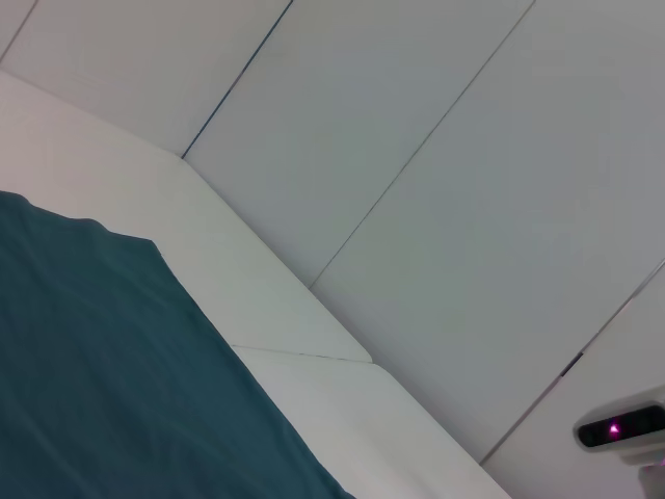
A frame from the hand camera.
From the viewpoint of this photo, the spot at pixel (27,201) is 24 in away.
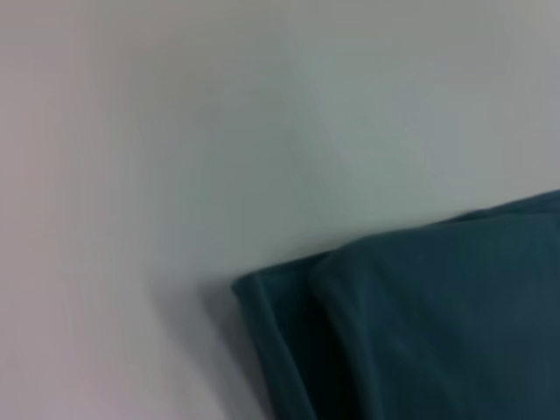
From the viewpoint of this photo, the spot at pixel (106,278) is 8 in away.
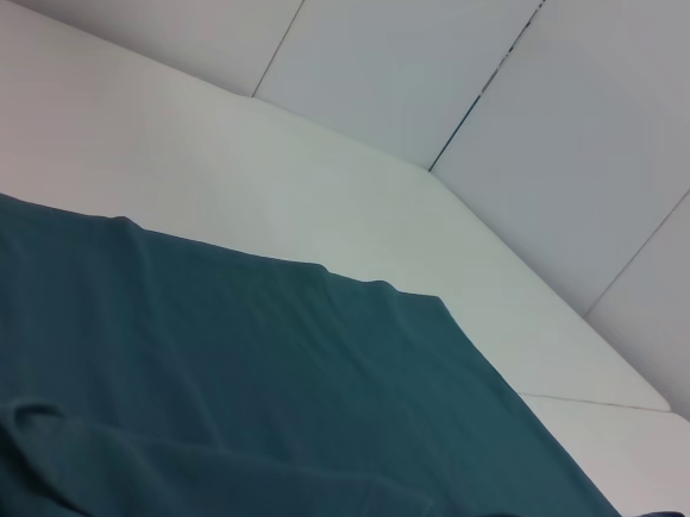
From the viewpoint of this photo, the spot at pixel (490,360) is 27 in away.
